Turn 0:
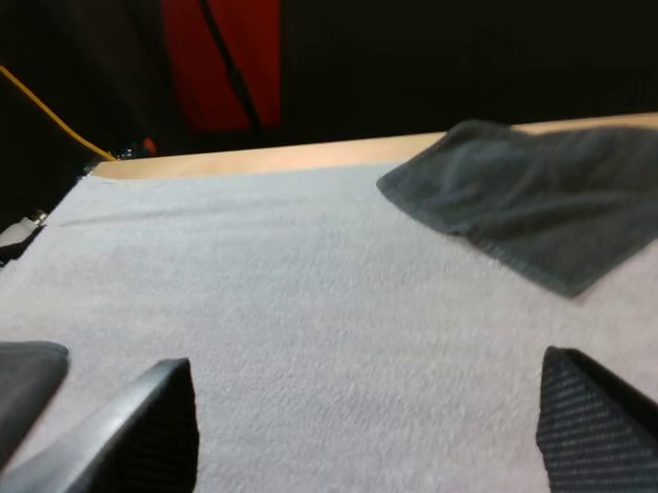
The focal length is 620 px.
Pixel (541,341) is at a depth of 49.3 cm.
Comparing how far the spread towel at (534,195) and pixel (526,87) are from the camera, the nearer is the spread towel at (534,195).
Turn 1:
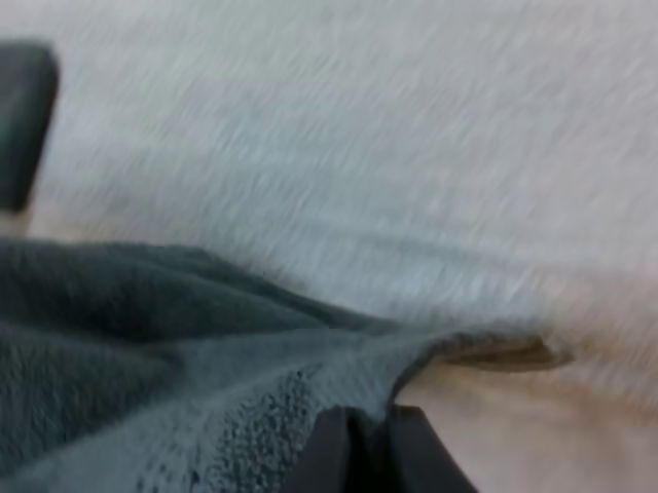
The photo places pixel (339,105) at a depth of 36.5 cm.
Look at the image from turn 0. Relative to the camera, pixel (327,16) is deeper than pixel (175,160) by 19.6 cm.
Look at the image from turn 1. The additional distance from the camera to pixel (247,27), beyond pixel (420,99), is 5.3 cm.
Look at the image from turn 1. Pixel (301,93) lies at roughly 37.6 cm from the camera.
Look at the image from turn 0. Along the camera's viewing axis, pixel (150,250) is 78.0 cm out.
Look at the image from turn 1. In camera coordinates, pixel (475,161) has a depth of 32.9 cm.
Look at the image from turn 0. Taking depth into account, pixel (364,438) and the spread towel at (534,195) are 30.0 cm apart.
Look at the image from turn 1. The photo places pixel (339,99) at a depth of 36.6 cm.
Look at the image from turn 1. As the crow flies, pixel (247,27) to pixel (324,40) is 5.7 cm.
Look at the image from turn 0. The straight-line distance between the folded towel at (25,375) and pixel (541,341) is 48.2 cm.
